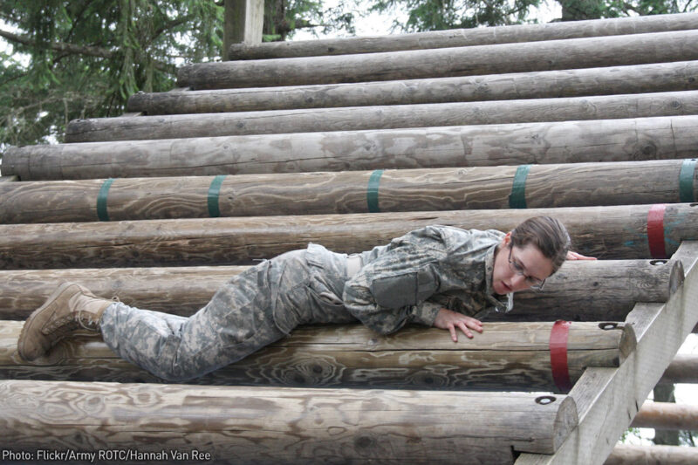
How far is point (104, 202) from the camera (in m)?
5.160
